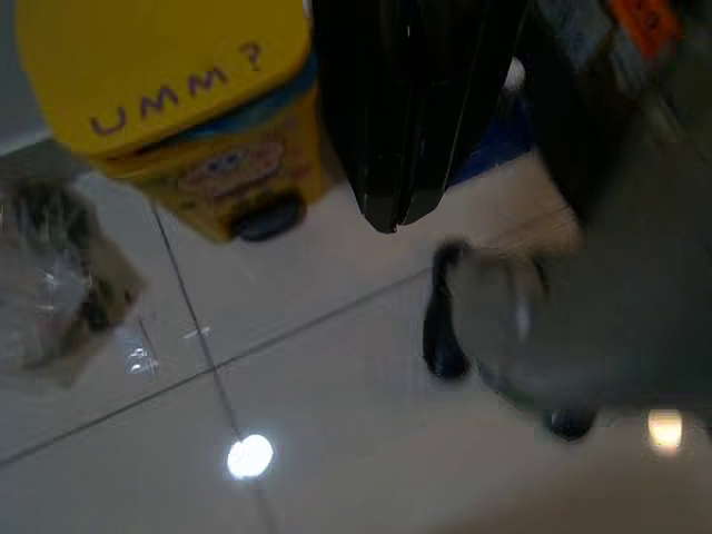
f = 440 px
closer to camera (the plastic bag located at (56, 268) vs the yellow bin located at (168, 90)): The yellow bin
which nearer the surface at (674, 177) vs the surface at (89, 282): The surface at (674, 177)
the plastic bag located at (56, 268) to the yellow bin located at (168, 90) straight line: 21.2 centimetres
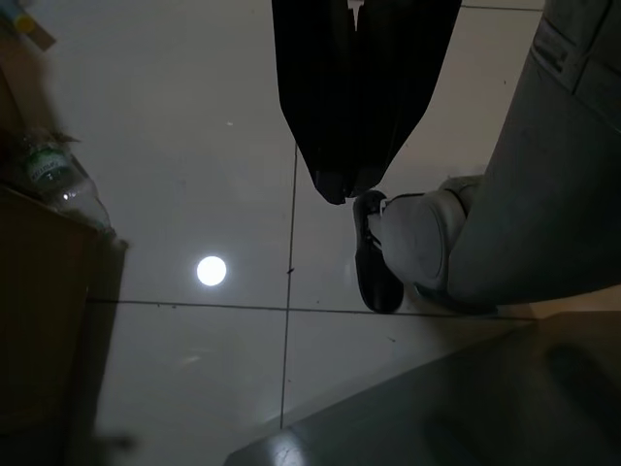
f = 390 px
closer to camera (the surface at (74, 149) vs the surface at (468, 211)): The surface at (468, 211)
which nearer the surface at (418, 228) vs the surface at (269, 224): The surface at (418, 228)
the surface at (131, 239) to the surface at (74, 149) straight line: 17.7 centimetres
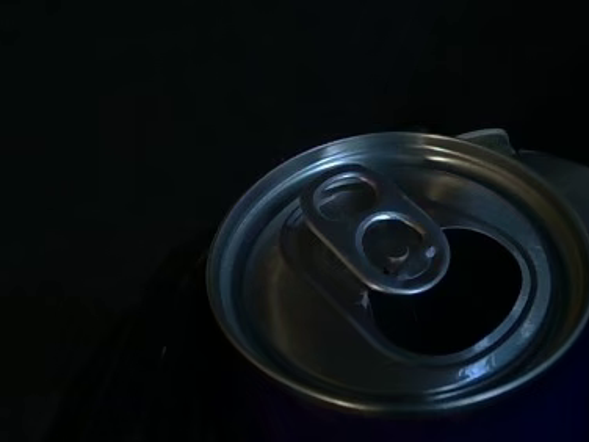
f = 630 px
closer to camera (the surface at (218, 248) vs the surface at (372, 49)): The surface at (218, 248)
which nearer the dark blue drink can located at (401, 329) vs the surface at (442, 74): The dark blue drink can located at (401, 329)
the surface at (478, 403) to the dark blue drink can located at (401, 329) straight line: 1.4 centimetres
